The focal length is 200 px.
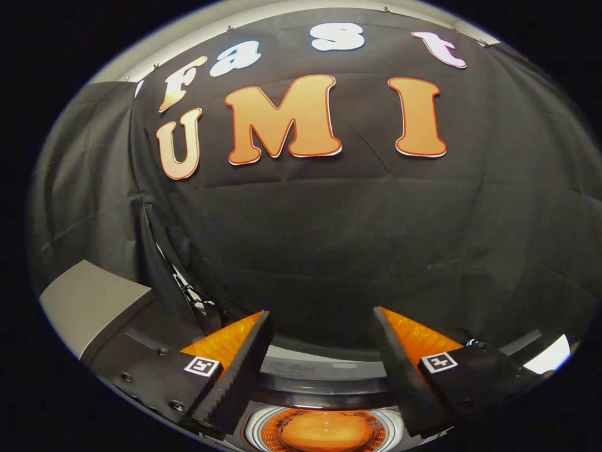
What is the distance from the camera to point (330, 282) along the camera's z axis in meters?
0.74

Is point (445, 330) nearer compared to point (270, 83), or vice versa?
point (270, 83)

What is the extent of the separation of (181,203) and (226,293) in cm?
59.7

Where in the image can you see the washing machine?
[316, 371]

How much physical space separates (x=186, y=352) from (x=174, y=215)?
987 mm

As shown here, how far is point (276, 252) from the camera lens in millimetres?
756

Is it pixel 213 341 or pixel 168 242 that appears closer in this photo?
pixel 213 341

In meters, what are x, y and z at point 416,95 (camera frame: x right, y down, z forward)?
(0.349, -0.489, 0.428)

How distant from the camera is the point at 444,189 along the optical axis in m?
0.51

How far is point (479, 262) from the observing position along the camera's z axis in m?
0.54

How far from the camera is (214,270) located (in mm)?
945

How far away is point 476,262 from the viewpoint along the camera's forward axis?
1.794 ft

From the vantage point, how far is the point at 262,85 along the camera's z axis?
531 millimetres

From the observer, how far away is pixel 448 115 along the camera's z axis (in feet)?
1.38

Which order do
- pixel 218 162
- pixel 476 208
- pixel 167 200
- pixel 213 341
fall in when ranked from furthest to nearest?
pixel 167 200 → pixel 218 162 → pixel 476 208 → pixel 213 341

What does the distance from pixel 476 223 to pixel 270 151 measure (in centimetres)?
76.7

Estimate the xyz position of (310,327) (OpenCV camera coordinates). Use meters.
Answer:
(0.036, 0.579, 0.892)

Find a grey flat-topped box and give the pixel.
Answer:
(84, 301)

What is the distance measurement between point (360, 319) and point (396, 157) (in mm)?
763
